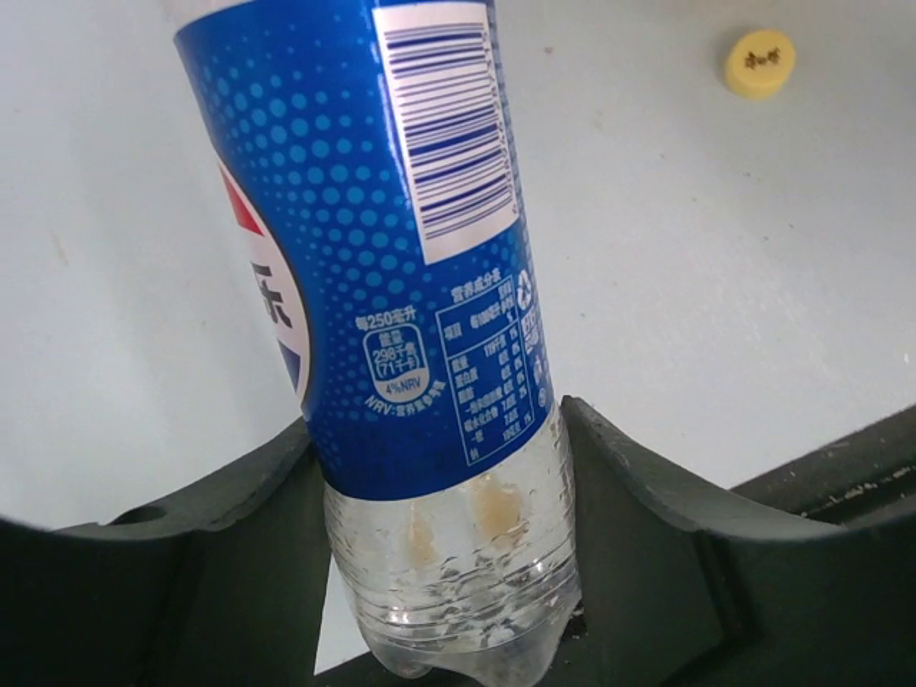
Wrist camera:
Determine whether the yellow cap at (762,60) is narrower than 0.47 inches.
Answer:
no
Is it the yellow cap at (762,60) or the bottle at (354,113) that's farther from the camera?
Answer:
the yellow cap
